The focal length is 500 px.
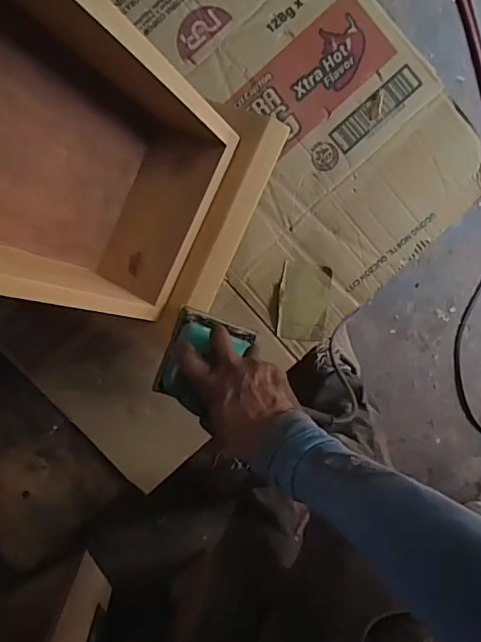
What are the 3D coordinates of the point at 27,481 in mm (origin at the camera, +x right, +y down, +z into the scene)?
(-328, 246, 765)

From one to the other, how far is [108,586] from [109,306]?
93.5 centimetres

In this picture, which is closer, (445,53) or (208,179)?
(208,179)

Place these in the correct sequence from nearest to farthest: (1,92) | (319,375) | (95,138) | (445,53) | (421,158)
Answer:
(1,92) < (95,138) < (421,158) < (319,375) < (445,53)

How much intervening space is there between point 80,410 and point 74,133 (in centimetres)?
41.0

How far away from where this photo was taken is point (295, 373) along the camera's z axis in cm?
104.0

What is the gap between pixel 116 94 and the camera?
0.580m

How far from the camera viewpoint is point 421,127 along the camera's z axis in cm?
72.3

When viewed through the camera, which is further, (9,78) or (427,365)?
(427,365)

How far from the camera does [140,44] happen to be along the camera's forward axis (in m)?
0.437

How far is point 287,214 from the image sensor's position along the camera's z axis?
73.2 cm

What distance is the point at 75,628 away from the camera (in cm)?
102.8

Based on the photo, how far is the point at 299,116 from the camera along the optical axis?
71.8 centimetres

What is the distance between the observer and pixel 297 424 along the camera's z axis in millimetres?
455

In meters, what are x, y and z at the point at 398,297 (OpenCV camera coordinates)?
(0.388, -0.057, 1.225)

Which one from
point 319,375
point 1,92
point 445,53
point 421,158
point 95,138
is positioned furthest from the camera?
point 445,53

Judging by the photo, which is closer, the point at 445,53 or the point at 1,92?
the point at 1,92

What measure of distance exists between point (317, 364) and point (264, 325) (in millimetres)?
342

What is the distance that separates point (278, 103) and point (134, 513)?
40.26 inches

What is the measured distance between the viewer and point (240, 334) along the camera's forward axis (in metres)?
0.636

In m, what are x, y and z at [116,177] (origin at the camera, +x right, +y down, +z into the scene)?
(-0.157, -0.182, 0.631)

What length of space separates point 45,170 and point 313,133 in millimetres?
379

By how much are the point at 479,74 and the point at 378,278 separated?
2.466 feet
